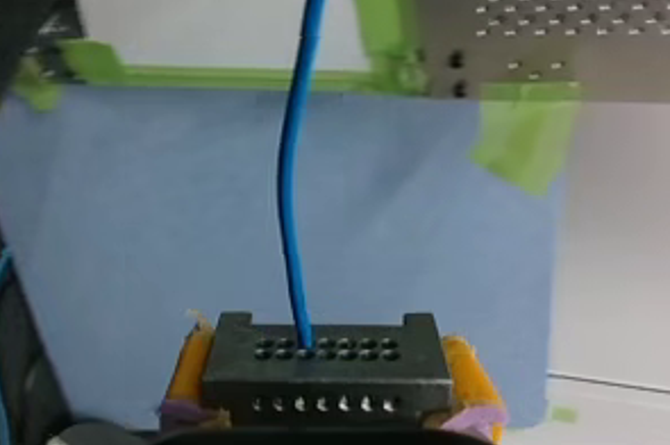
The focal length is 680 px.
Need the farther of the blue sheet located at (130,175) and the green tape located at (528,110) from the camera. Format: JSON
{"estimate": "blue sheet"}
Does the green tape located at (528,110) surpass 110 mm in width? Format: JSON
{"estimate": false}
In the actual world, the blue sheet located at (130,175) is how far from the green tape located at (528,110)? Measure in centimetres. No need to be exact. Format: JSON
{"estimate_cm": 44}
